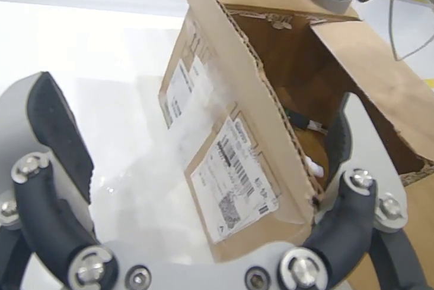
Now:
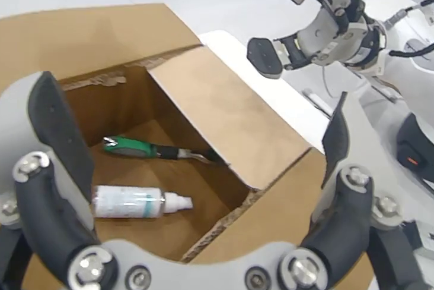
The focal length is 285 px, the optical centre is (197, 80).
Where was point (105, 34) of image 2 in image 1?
out of view
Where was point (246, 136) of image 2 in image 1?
[413, 113]
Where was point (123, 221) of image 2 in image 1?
hidden
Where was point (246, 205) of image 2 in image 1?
[421, 170]
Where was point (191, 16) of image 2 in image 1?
hidden
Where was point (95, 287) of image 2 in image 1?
on the gripper
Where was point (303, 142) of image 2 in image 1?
out of view
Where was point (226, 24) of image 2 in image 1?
hidden
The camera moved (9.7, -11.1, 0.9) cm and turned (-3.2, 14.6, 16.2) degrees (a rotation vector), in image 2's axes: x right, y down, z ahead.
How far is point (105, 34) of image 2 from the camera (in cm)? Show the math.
Match in image 1: out of view, so can't triangulate
Estimated depth ≈ 40.0 cm
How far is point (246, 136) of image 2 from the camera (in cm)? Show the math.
Match in image 1: (413, 113)
Lens distortion: too large to triangulate
Estimated depth ≈ 36.2 cm
